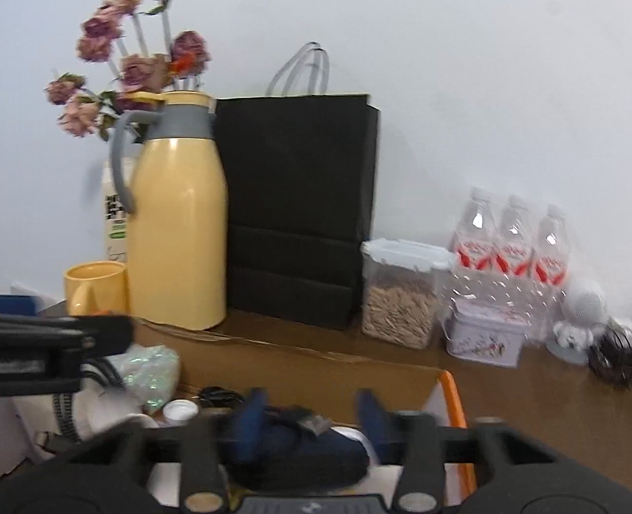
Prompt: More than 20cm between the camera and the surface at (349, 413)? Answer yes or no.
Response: Yes

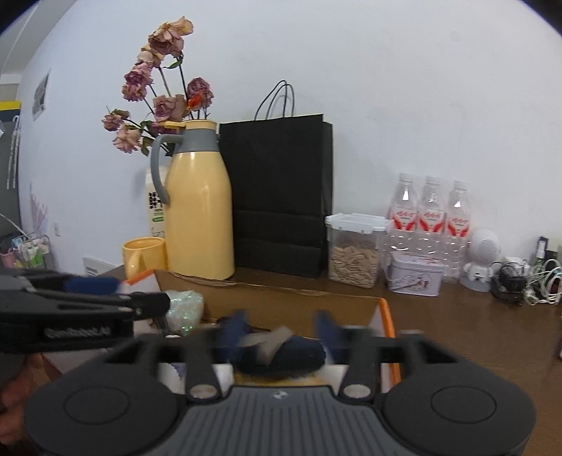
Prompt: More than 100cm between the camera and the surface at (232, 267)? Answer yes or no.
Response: No

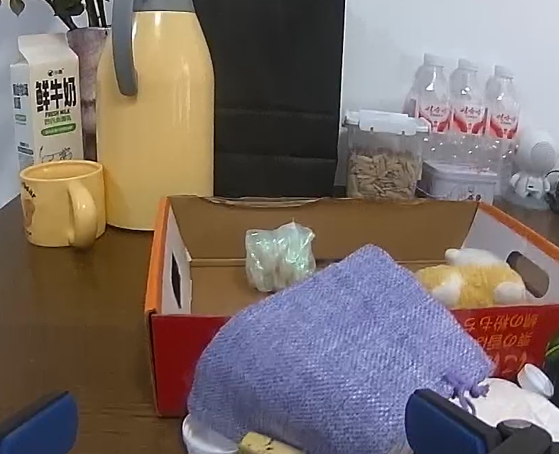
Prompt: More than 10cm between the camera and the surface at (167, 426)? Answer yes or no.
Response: Yes

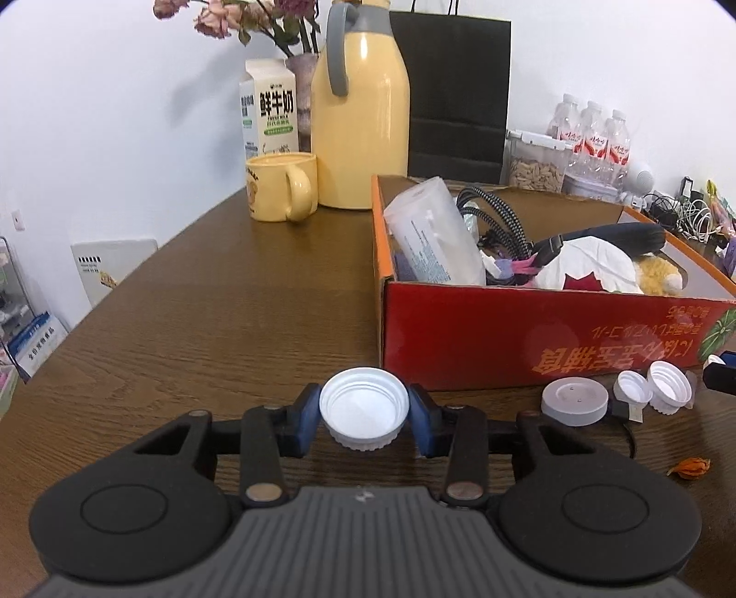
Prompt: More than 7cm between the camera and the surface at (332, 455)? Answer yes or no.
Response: Yes

